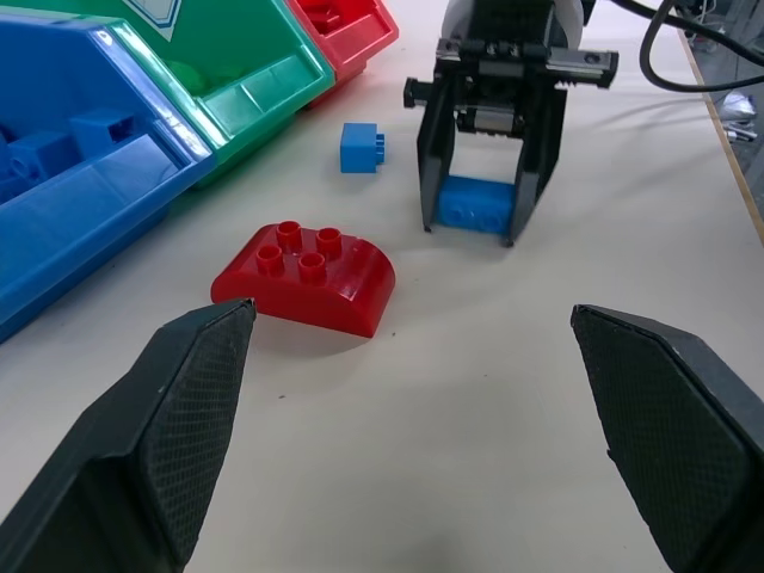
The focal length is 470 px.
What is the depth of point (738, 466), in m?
0.06
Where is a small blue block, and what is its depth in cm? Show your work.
Position in the image: (362, 146)
Endpoints: (340, 148), (384, 148)
Size in pixels = 384 − 340 = 44 px
True size ≈ 2.4 cm
Distance from the camera = focal length × true size ÷ size in pixels = 470 × 2.4 ÷ 44 = 25.6 cm
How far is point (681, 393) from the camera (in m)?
0.07
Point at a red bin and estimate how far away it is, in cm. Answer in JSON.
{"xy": [351, 30], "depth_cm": 30.4}
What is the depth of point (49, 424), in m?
0.13
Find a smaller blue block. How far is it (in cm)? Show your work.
Position in the image: (473, 203)
Endpoints: (439, 199), (512, 210)
Size in pixels = √((512 − 439)² + (210 − 199)²) = 74 px
True size ≈ 3.1 cm
Distance from the camera = focal length × true size ÷ size in pixels = 470 × 3.1 ÷ 74 = 19.7 cm
